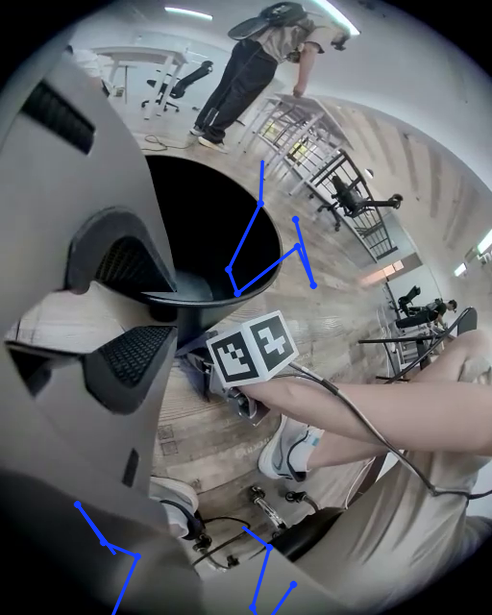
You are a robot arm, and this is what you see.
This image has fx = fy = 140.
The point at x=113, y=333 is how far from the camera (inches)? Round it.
9

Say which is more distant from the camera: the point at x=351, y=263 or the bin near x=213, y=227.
point at x=351, y=263

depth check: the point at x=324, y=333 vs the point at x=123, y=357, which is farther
point at x=324, y=333

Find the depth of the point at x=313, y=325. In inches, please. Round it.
23

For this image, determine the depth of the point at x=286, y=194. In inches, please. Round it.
44

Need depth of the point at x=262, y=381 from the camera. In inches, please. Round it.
5

